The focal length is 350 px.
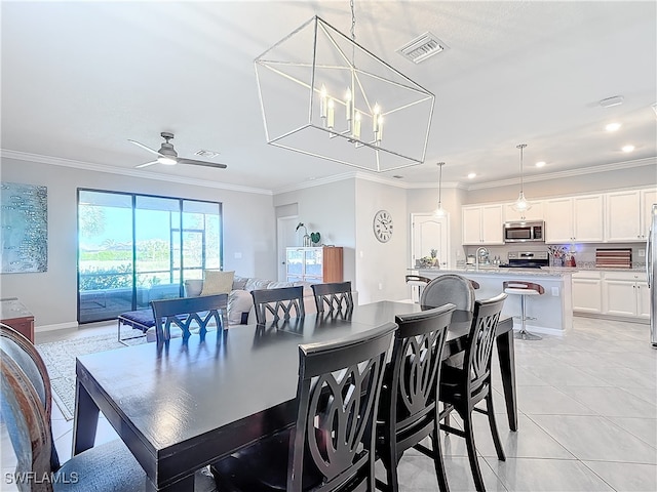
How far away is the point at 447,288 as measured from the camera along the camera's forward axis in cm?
294

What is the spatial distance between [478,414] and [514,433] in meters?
0.34

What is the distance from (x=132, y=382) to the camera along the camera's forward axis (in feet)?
4.28

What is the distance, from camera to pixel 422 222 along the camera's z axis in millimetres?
7723

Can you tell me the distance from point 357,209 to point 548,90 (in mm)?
3894

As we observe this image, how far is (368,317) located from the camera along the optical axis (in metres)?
2.63

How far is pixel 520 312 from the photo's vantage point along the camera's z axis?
5301mm

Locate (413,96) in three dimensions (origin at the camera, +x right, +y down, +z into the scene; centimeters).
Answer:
(80, -142, 331)

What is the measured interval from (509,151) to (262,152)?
3.72 meters

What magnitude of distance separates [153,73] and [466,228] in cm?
670

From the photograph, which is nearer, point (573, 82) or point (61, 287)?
point (573, 82)

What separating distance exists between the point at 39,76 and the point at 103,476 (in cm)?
321

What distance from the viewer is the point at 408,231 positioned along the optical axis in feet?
25.7

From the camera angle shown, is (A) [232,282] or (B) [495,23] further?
(A) [232,282]

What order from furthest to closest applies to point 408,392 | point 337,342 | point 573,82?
1. point 573,82
2. point 408,392
3. point 337,342

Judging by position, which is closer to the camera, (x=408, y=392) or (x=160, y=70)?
(x=408, y=392)

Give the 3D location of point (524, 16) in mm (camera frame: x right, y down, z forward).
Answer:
(1220, -1432, 2178)

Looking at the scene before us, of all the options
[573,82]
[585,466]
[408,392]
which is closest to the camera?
[408,392]

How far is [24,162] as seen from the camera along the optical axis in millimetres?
5250

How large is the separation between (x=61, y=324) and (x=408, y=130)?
608cm

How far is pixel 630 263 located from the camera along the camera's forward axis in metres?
5.79

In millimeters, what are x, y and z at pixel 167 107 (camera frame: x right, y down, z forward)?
(-1627, -1409, 3535)

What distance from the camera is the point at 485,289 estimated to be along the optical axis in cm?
556
